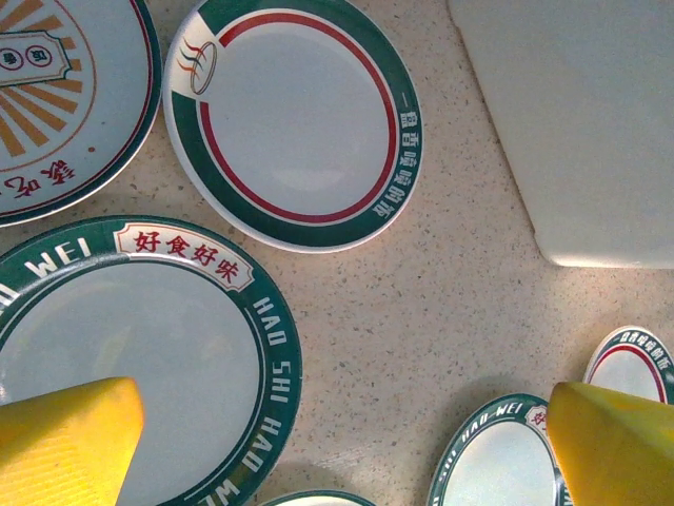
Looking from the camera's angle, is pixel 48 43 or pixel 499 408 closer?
pixel 48 43

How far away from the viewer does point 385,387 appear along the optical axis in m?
0.298

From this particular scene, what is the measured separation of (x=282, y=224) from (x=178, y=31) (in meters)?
0.125

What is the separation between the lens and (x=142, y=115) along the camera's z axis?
0.222m

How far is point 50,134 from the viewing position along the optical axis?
0.694 feet

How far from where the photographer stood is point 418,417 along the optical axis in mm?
309

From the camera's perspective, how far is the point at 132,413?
9.1cm

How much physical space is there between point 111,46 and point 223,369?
7.60 inches

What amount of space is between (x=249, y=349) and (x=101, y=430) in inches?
6.70

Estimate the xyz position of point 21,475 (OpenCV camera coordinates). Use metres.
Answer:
(-0.047, 0.033, 0.061)

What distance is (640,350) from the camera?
0.431 metres

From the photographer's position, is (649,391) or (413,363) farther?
(649,391)

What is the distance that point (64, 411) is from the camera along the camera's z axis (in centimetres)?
7.3

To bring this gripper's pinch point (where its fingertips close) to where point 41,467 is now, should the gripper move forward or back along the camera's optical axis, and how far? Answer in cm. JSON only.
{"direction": "back", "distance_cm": 2.8}

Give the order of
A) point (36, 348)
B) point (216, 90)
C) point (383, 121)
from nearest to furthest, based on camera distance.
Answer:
point (36, 348) → point (216, 90) → point (383, 121)

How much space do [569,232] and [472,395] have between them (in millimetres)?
160

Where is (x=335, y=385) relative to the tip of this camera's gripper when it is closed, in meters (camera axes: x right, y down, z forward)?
(-0.002, 0.057, 0.187)

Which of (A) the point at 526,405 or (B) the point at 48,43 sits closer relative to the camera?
(B) the point at 48,43

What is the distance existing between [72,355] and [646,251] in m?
0.386

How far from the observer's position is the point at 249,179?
25.7 centimetres

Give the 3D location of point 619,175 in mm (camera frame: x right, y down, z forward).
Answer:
(203, -55, 291)

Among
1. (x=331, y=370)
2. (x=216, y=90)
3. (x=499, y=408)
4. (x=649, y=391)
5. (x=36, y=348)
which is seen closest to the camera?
(x=36, y=348)

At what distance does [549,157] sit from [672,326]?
1.030 feet

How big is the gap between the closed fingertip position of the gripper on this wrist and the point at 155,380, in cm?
17.2

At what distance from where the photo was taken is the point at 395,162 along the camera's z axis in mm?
303

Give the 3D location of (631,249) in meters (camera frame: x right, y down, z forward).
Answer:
(0.227, -0.002, 0.313)

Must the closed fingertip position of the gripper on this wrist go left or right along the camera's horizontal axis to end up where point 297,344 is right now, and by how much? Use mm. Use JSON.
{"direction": "left", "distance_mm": 25}
